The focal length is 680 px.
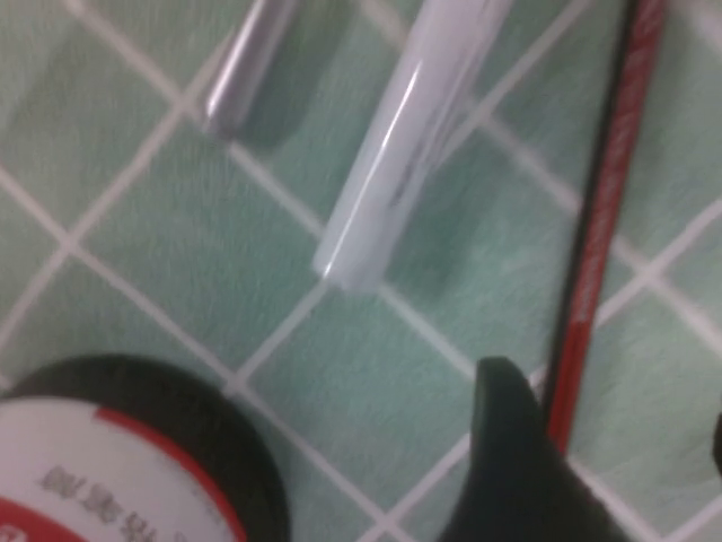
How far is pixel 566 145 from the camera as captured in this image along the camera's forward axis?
5.72 inches

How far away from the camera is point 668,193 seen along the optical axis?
0.150 meters

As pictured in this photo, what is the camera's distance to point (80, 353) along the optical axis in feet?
0.532

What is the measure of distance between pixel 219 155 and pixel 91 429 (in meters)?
0.062

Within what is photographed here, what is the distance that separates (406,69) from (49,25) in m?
0.078

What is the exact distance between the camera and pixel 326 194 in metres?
0.149

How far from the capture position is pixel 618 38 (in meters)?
0.137

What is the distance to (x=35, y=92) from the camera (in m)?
0.151

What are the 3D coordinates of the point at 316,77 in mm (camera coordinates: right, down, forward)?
(-7, -42, 144)

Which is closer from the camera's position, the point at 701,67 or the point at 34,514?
the point at 34,514

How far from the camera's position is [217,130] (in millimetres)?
144

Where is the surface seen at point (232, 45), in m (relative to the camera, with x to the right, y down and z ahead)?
(-0.024, -0.047, 0.139)

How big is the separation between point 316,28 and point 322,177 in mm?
30

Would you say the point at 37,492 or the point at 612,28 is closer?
the point at 37,492

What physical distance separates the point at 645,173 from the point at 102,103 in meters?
0.119

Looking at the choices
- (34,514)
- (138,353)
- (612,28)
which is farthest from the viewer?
(138,353)

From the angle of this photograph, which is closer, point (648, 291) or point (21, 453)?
point (21, 453)

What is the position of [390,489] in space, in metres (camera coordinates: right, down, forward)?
(0.009, 0.051, 0.166)

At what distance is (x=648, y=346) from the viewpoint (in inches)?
6.16

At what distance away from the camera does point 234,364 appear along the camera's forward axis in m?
0.159

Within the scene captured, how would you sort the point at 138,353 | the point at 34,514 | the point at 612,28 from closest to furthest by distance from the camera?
the point at 34,514, the point at 612,28, the point at 138,353

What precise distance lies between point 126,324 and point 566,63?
0.113m

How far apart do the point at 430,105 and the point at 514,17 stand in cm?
2.8
